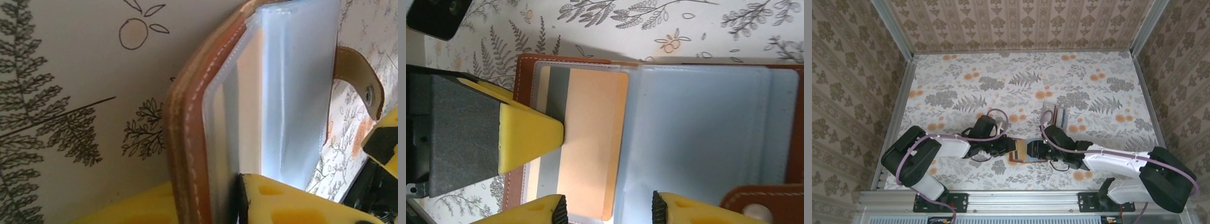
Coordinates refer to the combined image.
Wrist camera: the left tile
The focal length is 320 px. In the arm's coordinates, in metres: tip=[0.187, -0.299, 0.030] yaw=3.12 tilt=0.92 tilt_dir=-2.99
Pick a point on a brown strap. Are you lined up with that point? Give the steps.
Brown strap: pixel (356, 77)
Going straight down, the gripper lands at: (177, 167)
Error right in the picture ≈ 0.123 m
Error up in the picture ≈ 0.000 m
Picture right, in the arm's axes = (cos(yaw), sin(yaw)) = (cos(3.12), sin(3.12)) = (-1.000, 0.022)
Picture up, in the arm's axes = (-sin(yaw), cos(yaw)) = (-0.022, -1.000)
Move = error right × picture right + error up × picture up = 0.123 × (-1.000, 0.022) + 0.000 × (-0.022, -1.000) = (-0.123, 0.003) m
New position = tip + move = (0.187, -0.299) + (-0.123, 0.003) = (0.064, -0.296) m
Length of the move = √((-0.123)² + 0.003²) = 0.123 m
Lined up (within 0.02 m)? 0.123 ≥ 0.02, so no
